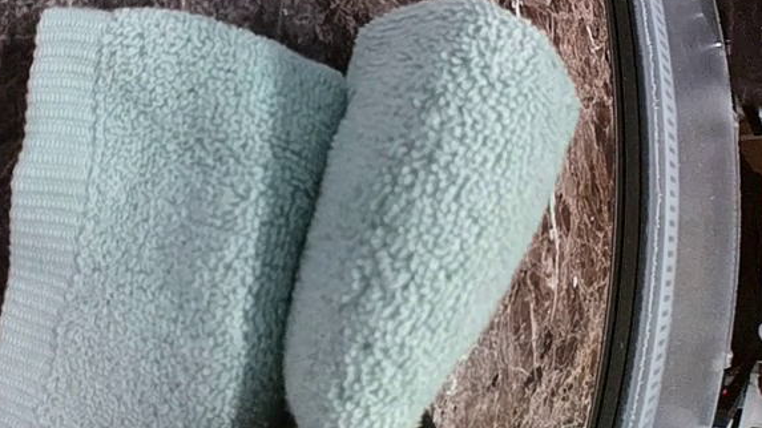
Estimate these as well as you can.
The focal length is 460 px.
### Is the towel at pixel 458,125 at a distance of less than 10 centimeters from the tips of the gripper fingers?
Yep

